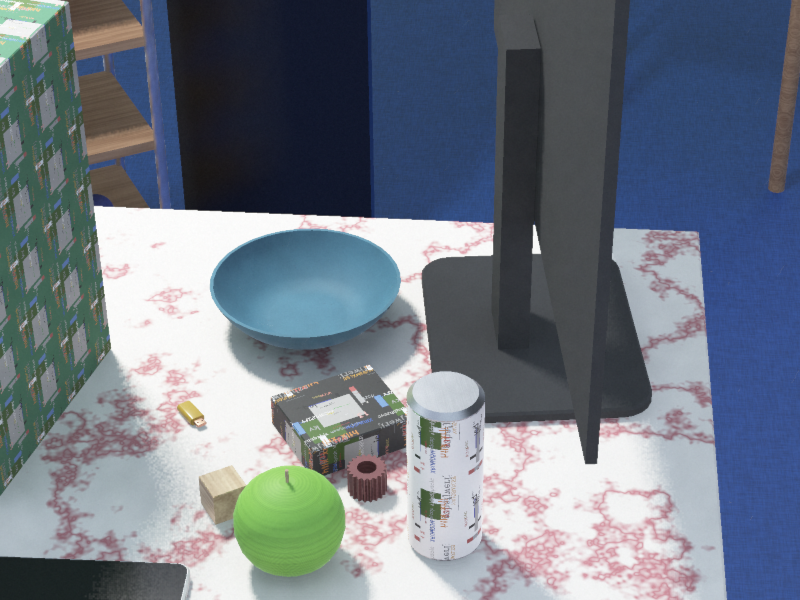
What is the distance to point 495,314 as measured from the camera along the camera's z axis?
149.6cm

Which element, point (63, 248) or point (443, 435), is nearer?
point (443, 435)

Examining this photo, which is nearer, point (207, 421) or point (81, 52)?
point (207, 421)

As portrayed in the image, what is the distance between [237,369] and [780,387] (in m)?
1.452

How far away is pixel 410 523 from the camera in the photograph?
129.7 centimetres

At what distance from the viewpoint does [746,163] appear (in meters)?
3.280

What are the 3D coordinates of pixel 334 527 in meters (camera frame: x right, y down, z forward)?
(-0.045, 0.155, 1.262)

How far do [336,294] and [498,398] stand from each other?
0.199 m

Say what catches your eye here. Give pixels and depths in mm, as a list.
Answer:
- gear (367,478): 1342 mm
- can (445,465): 1245 mm

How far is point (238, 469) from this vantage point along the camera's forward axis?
138.4 centimetres

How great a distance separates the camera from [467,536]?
1.289 meters

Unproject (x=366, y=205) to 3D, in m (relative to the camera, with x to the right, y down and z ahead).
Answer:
(-0.053, -0.148, 2.895)

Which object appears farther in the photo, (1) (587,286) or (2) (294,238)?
(2) (294,238)

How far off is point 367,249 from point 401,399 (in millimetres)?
166

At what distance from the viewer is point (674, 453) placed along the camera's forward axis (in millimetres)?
1395

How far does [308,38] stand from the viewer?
273.5 cm

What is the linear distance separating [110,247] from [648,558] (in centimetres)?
58.8

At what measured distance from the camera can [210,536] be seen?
1.324 metres
